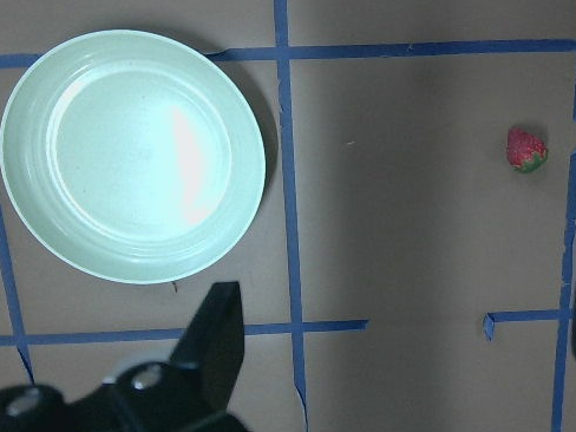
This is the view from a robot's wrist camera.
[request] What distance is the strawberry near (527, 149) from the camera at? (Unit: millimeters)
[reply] The strawberry near (527, 149) sits about 426 millimeters away.
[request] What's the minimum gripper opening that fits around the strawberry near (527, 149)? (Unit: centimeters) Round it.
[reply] It measures about 3 centimeters.
